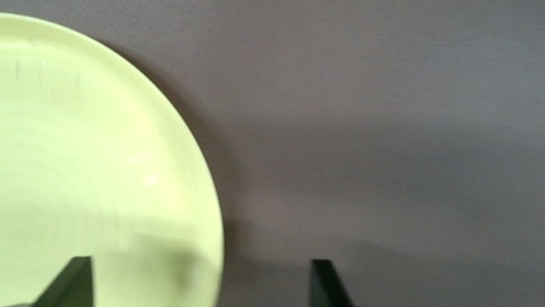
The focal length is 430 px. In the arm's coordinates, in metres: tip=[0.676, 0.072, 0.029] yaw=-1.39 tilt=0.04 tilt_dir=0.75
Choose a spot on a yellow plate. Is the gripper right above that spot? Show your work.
Yellow plate: pixel (23, 195)
Spot straight below the gripper: (209, 256)
Gap right in the image ≈ -0.083 m
Gap up in the image ≈ 0.025 m
Image right, in the arm's axes = (cos(yaw), sin(yaw)) = (cos(-1.39), sin(-1.39)) = (0.180, -0.984)
Image up, in the arm's axes = (-sin(yaw), cos(yaw)) = (0.984, 0.180)
Move = gap right * image right + gap up * image up = -0.083 * (0.180, -0.984) + 0.025 * (0.984, 0.180) = (0.010, 0.086) m
Goal = tip + move = (0.676, 0.072) + (0.010, 0.086) = (0.686, 0.158) m
Distance to move = sqrt(0.010^2 + 0.086^2) = 0.087 m
Lined up (within 0.02 m)? 0.087 >= 0.02, so no
